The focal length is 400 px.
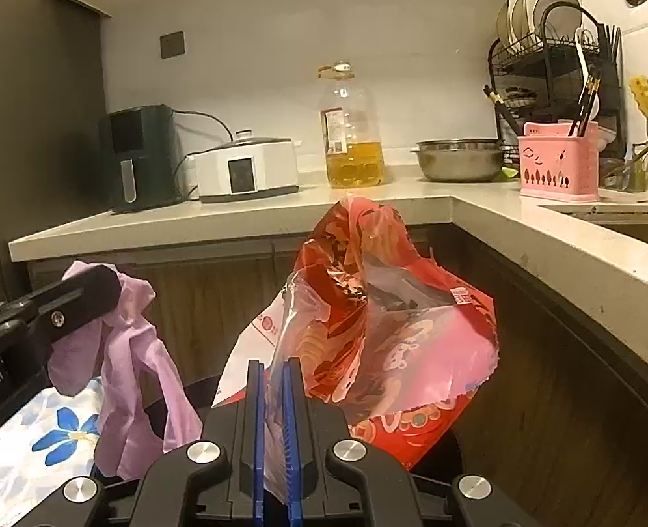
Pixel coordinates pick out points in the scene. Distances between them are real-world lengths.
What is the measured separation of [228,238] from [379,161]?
50.0 centimetres

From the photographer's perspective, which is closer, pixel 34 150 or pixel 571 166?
pixel 571 166

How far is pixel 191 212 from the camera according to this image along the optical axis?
2.674ft

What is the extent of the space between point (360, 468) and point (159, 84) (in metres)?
1.397

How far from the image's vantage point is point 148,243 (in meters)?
0.737

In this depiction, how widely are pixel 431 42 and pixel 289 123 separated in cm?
54.2

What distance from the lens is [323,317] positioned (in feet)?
0.533

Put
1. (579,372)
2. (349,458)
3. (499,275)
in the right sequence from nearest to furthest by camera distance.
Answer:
(349,458)
(579,372)
(499,275)

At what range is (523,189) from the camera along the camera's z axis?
67.7 centimetres

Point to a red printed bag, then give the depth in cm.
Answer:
[380, 319], 15.9 cm

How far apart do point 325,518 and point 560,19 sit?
1.145 metres

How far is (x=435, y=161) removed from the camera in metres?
1.030

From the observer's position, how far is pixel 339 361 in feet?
0.495

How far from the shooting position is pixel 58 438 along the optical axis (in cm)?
32.7

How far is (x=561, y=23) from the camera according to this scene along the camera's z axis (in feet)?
2.493

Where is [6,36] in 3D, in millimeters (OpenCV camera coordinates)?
(-773, -596, 656)

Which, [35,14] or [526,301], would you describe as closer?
[526,301]

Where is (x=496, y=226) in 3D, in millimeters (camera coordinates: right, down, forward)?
(219, -47, 474)
